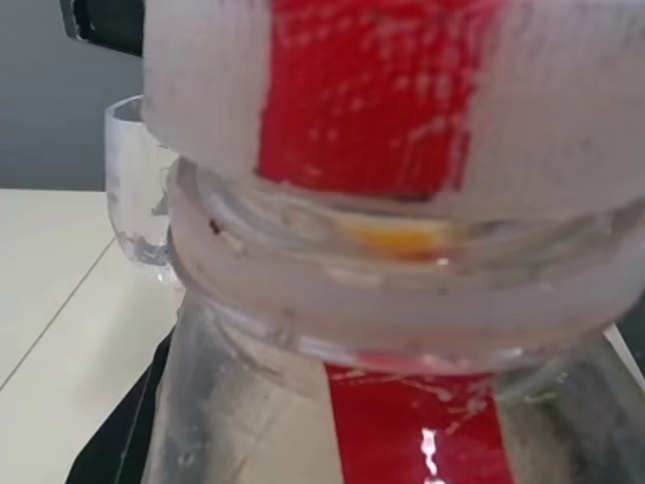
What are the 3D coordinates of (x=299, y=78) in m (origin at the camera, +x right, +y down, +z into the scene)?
(-0.002, -0.017, 0.066)

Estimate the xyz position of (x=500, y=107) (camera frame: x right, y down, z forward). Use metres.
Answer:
(0.017, -0.013, 0.064)

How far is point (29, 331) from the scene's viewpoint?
42.5cm

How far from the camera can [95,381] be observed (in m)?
0.377

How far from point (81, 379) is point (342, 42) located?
1.194 feet

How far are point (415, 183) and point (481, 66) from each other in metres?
0.014

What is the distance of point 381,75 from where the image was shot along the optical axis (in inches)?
2.50

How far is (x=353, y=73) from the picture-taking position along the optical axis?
64 mm

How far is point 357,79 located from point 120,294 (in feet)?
1.415

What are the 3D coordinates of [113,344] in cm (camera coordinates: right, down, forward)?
(-13.6, 6.7, 41.0)

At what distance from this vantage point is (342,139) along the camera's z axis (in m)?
0.068

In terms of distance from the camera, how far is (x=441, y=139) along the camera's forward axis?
0.066m

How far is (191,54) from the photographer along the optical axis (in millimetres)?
73

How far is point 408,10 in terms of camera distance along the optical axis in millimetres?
61

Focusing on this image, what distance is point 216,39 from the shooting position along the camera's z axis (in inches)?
2.78
